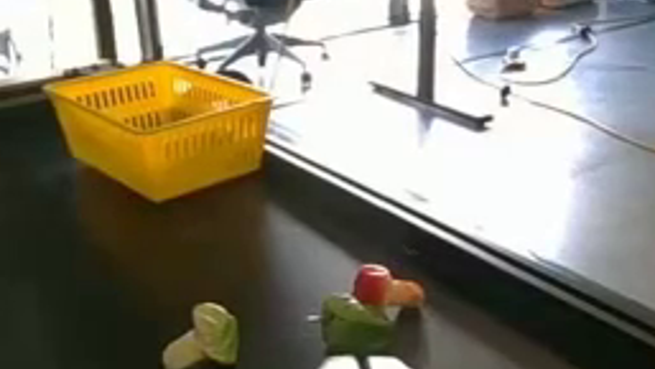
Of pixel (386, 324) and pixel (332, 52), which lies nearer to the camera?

pixel (386, 324)

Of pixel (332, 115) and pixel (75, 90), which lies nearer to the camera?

pixel (75, 90)

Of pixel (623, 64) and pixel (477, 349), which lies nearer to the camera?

pixel (477, 349)

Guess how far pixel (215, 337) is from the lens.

37.3 centimetres

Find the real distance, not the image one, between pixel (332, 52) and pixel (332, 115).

92.0 centimetres

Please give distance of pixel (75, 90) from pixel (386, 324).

36.5 centimetres

